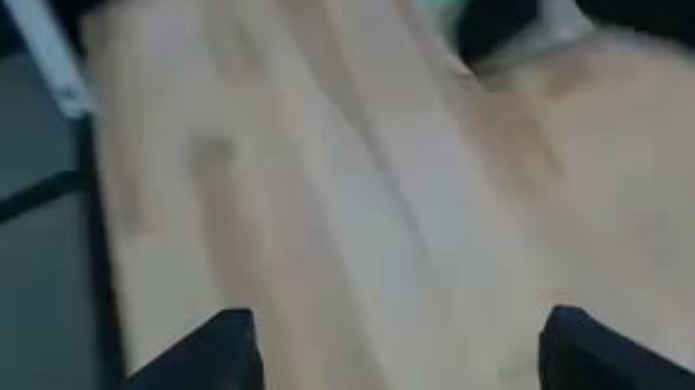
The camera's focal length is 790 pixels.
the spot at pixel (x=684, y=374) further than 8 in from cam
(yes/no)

No.

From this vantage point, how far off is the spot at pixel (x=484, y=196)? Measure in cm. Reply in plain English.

The estimated depth of the spot at pixel (x=484, y=196) from the camera is 44.5 cm.

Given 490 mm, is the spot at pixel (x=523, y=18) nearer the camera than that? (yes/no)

Yes.

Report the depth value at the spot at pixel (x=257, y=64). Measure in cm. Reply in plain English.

Looking through the camera, the spot at pixel (x=257, y=64) is about 56.0 cm away.

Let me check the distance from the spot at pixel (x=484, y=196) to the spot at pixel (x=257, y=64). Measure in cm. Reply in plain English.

A string stretched from the spot at pixel (x=484, y=196) to the spot at pixel (x=257, y=64) would measure 20.3 cm.

